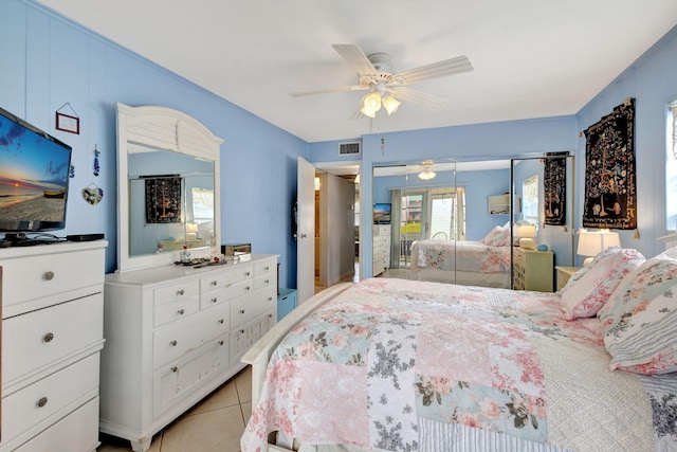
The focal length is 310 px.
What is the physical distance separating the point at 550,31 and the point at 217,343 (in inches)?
121

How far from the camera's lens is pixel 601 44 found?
2.15 metres

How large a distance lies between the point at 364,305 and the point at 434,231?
114 inches

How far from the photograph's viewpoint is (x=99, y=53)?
2.02 meters

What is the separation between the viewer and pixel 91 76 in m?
1.98

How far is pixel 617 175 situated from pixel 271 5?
306cm

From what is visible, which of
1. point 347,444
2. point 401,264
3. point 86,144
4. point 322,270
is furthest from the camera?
point 322,270

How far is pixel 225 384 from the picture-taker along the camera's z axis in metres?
2.42

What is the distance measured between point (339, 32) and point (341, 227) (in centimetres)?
457

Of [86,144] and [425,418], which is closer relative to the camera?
[425,418]

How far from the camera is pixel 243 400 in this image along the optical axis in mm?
2219

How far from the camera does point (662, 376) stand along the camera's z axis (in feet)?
3.50

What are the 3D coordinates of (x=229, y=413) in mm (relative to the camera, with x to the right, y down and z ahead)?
(-729, 1247, 2074)

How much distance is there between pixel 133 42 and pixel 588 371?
3027 mm

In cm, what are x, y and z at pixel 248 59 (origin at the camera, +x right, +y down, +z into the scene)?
(-67, -124, 232)

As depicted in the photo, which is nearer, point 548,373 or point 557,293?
point 548,373

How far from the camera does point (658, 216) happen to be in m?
2.20

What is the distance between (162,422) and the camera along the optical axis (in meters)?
1.83

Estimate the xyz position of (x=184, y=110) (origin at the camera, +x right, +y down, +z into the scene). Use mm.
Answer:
(-1314, -985, 2660)

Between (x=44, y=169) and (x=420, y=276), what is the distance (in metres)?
4.08

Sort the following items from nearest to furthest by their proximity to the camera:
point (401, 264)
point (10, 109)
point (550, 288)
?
point (10, 109) → point (550, 288) → point (401, 264)

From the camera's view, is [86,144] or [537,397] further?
[86,144]

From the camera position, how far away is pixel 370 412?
1264mm
